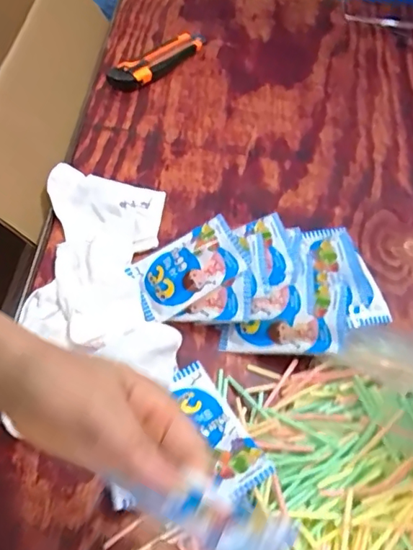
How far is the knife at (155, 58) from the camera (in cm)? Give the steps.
Edges: (109, 83), (205, 39)
Physical size parallel to the image plane ≈ 13.6 cm
Size in the image = √((205 − 109)² + (83 − 39)²) = 106 px
Focal length ≈ 520 px
Depth = focal length × physical size ÷ size in the image = 520 × 13.6 ÷ 106 = 66.7 cm
